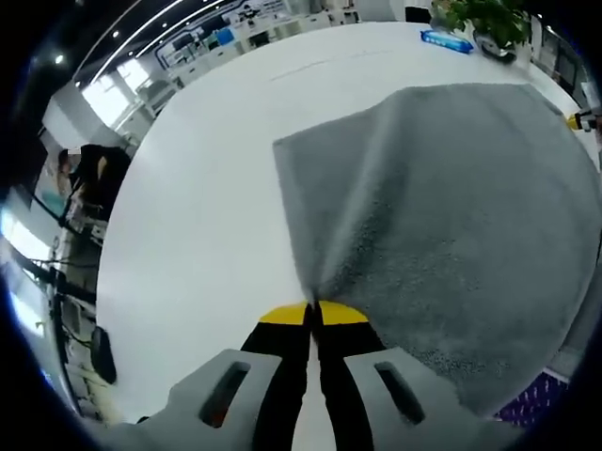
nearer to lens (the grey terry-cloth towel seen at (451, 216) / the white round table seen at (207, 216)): The grey terry-cloth towel
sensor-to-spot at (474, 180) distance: 12 cm
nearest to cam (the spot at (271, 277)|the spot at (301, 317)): The spot at (301, 317)
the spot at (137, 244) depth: 21 cm
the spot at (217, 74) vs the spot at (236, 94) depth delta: 21 cm
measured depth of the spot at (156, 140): 39 cm
